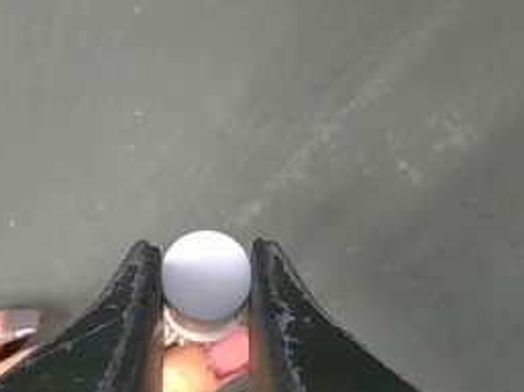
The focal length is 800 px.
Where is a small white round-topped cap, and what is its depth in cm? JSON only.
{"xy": [206, 266], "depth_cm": 13.4}
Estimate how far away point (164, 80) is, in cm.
20.2
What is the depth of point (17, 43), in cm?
21.8
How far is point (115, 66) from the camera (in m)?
0.207
